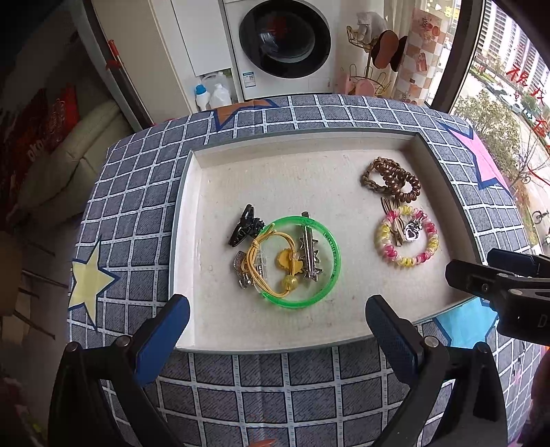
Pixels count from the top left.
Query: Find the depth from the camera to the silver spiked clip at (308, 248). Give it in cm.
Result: 18.2
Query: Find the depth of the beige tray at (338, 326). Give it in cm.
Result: 16.1
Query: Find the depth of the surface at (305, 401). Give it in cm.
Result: 13.8
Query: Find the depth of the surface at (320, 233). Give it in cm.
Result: 19.5
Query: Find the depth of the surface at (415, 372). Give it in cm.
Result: 5.4
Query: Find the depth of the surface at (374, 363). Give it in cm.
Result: 14.6
